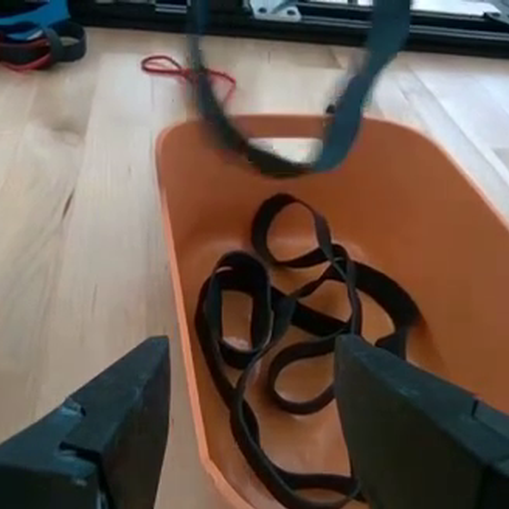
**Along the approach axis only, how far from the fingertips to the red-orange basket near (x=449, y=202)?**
Around 14.6 cm to go.

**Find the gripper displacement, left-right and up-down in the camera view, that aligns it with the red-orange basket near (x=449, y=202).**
Roughly 11.2 cm to the right and 0.4 cm up.

